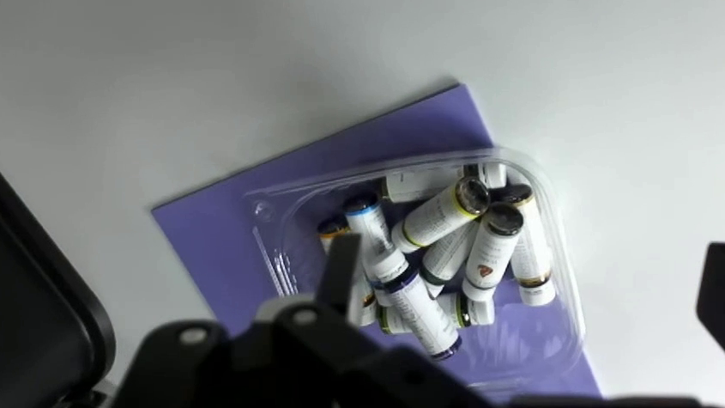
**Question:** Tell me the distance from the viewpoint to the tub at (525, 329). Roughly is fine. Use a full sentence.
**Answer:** The tub at (525, 329) appears at a camera distance of 43 cm.

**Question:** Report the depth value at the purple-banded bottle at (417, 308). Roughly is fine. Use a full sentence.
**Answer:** The range from the camera to the purple-banded bottle at (417, 308) is 40 cm.

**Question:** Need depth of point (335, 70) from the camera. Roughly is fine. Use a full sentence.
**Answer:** From where the picture was taken, point (335, 70) is about 40 cm away.

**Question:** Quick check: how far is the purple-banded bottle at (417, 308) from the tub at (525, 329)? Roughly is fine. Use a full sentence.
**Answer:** A string stretched from the purple-banded bottle at (417, 308) to the tub at (525, 329) would measure 8 cm.

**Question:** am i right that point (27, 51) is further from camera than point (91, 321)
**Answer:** no

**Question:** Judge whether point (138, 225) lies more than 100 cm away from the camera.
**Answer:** no

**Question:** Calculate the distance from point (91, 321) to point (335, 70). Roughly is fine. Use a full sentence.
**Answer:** The segment joining point (91, 321) and point (335, 70) has a length of 30 cm.

